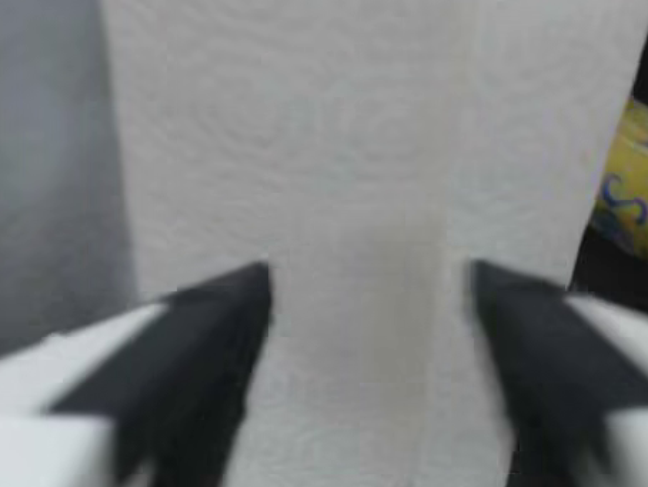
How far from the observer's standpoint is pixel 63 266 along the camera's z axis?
1.457 ft

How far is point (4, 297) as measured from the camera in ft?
1.41

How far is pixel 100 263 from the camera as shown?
44.5 centimetres

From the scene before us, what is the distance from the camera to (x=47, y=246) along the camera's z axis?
453 millimetres

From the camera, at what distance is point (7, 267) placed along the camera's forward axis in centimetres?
44.3

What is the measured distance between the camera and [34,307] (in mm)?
427
